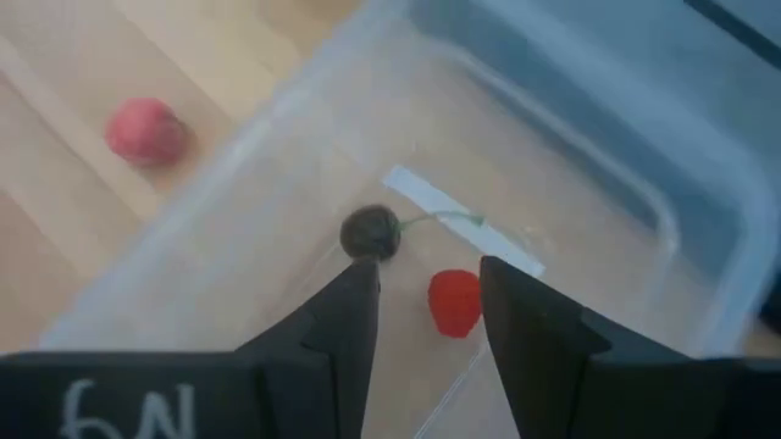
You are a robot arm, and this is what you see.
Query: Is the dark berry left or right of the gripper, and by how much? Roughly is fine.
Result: left by 2 cm
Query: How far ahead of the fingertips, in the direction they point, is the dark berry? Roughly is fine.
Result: around 6 cm
